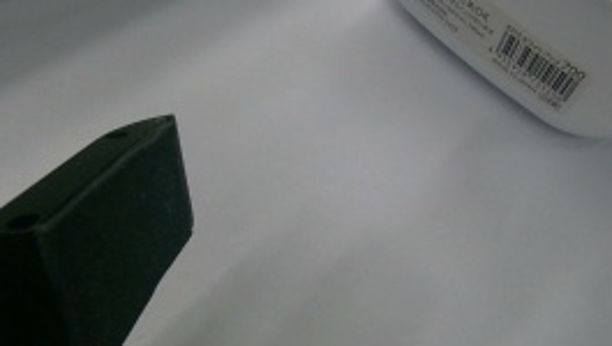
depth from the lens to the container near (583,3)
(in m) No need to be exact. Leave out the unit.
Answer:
0.11
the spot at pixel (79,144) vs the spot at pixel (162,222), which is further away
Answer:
spot at pixel (79,144)
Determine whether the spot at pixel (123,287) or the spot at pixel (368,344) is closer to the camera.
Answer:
spot at pixel (123,287)
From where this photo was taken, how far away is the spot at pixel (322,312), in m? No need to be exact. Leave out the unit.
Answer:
0.13
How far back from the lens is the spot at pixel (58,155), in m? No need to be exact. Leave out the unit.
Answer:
0.15
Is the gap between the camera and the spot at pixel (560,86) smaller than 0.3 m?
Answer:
Yes
